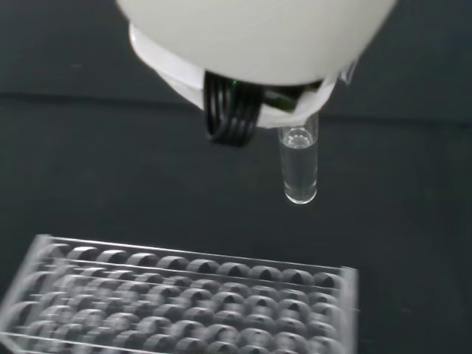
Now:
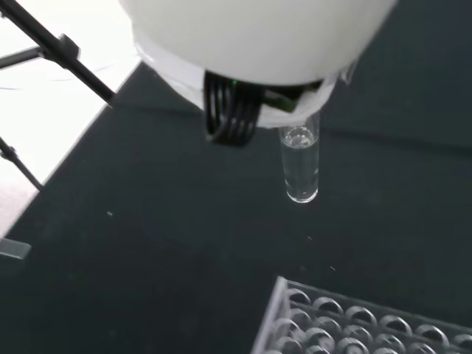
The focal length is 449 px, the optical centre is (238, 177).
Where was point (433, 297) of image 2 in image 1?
[205, 237]
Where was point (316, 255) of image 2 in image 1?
[105, 215]
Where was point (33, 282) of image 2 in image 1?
out of view
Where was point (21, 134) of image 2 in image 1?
out of view
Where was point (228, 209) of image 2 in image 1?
[19, 183]
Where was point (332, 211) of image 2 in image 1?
[123, 174]
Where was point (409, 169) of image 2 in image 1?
[196, 131]
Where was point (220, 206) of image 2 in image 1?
[10, 180]
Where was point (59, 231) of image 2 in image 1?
out of view
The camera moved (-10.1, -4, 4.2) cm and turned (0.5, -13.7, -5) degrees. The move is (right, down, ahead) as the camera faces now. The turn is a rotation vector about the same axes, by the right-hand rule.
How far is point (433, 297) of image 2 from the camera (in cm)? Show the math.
In image 1: (205, 237)
Lens distortion: small
With the camera's turn undone = (205, 237) rotated by (-0.5, 13.7, 5) degrees = (308, 243)
Disparity in x = 308 - 433 = -125 px
Pixels from centre = 308 - 238 = 70 px
Depth = (focal length * move right - pixels from centre * move ahead) / disparity = (449 * (-10.1) - 70 * 4.2) / (-125) = (-4534.9 - 294) / (-125) = -4828.9 / (-125) = 38.6 cm
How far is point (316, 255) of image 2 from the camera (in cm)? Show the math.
In image 1: (105, 215)
Lens distortion: small
With the camera's turn undone = (105, 215) rotated by (-0.5, 13.7, 5) degrees = (213, 211)
Disparity in x = 213 - 316 = -103 px
Pixels from centre = 213 - 238 = -25 px
Depth = (focal length * move right - pixels from centre * move ahead) / disparity = (449 * (-10.1) - (-25) * 4.2) / (-103) = (-4534.9 - (-105)) / (-103) = -4429.9 / (-103) = 43.0 cm
